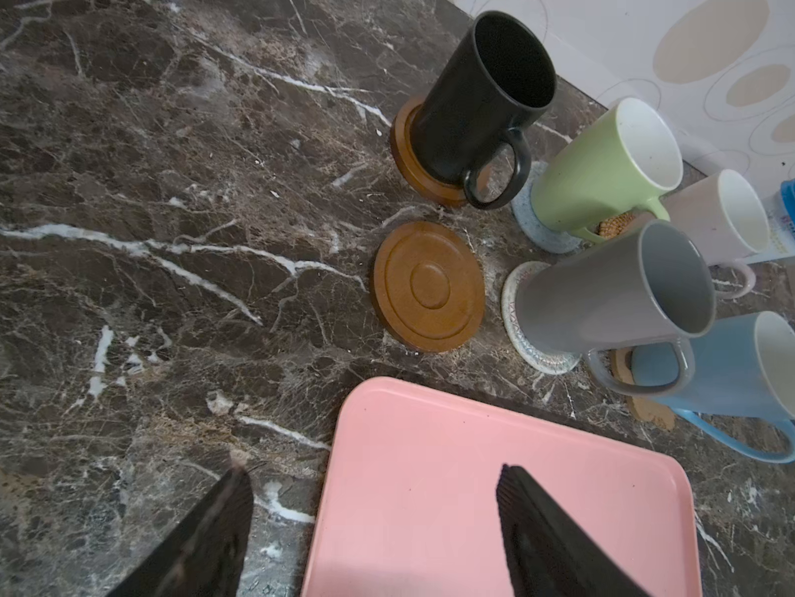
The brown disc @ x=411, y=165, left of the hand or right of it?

right

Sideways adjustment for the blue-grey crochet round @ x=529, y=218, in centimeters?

right: 16.7cm

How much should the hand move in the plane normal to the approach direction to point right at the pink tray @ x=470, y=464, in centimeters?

right: 7.7cm / down: 14.5cm

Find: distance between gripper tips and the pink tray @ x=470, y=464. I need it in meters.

0.204m

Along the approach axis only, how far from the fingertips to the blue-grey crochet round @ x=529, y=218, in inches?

11.6in

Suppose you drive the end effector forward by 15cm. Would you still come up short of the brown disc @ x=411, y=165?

yes

